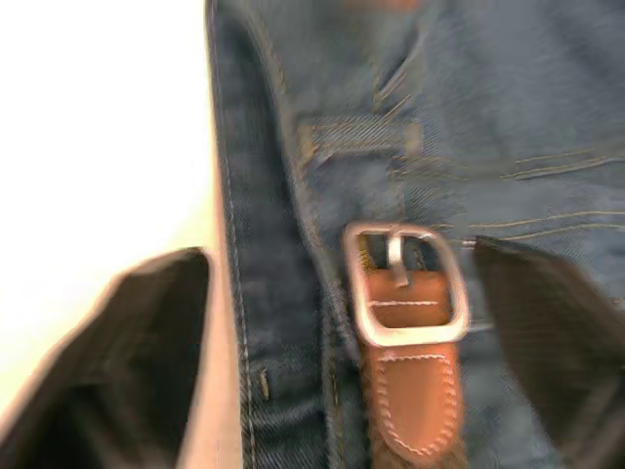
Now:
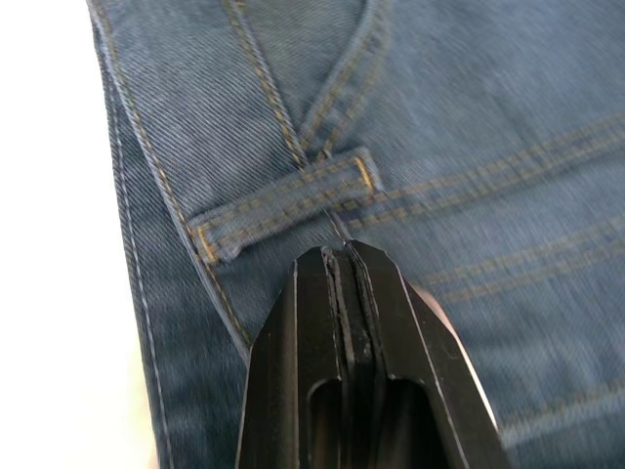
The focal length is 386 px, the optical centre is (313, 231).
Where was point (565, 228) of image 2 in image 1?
[520, 212]
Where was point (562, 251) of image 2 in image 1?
[516, 226]
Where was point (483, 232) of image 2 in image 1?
[468, 201]
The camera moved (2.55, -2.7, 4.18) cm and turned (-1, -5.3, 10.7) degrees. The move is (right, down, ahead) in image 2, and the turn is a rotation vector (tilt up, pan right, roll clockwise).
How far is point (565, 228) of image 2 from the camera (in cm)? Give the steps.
Same point in image 1: (520, 212)
Lens distortion: small
Corrected for the turn = (520, 212) rotated by (1, 5.3, -10.7) degrees = (560, 160)
Parallax in y = 160 - 228 = -68 px
Pixels from centre = 160 - 231 = -71 px
Depth = (focal length * move down - pixels from centre * move ahead) / parallax = (386 * (-2.7) - (-71) * 4.18) / (-68) = (-1042.2 - (-296.78)) / (-68) = -745.42 / (-68) = 11.0 cm
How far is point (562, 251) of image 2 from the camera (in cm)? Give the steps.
Same point in image 1: (516, 226)
Lens distortion: small
Corrected for the turn = (516, 226) rotated by (1, 5.3, -10.7) degrees = (559, 176)
Parallax in y = 176 - 251 = -75 px
Pixels from centre = 176 - 231 = -55 px
Depth = (focal length * move down - pixels from centre * move ahead) / parallax = (386 * (-2.7) - (-55) * 4.18) / (-75) = (-1042.2 - (-229.9)) / (-75) = -812.3 / (-75) = 10.8 cm
